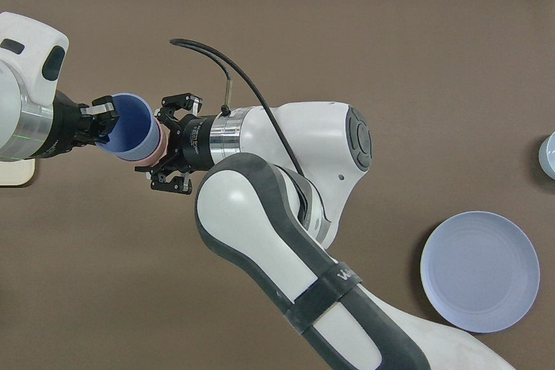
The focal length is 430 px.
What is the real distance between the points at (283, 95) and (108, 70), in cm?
35.9
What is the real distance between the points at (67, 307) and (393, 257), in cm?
63.6
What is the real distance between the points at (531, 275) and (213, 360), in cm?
62.0
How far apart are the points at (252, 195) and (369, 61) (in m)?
0.63
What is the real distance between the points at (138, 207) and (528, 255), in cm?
74.8
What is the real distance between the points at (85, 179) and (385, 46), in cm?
66.4
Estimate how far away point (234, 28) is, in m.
0.89
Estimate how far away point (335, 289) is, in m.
0.34
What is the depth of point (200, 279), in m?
0.84
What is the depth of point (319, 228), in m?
0.45
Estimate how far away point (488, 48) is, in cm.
88.5
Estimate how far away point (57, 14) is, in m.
0.89
